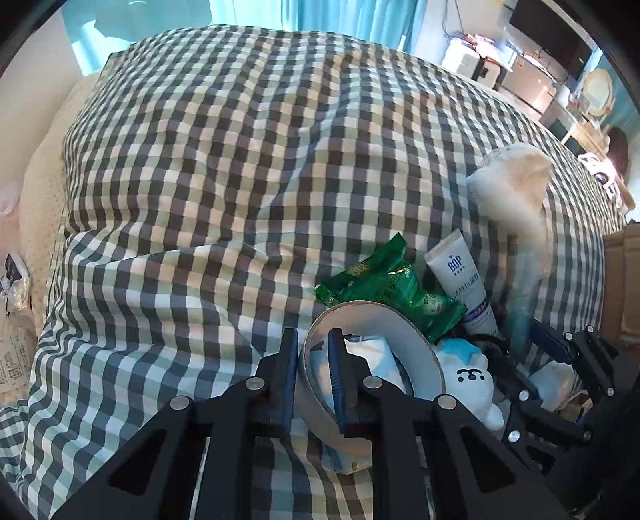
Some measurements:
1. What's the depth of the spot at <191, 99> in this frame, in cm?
~13.5 centimeters
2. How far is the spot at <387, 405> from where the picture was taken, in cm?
~6.3 centimeters
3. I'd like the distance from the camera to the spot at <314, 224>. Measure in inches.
~6.4 inches
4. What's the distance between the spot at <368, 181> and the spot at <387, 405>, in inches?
~5.2 inches
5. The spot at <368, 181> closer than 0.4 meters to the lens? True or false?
True
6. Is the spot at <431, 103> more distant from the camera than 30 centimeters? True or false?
False
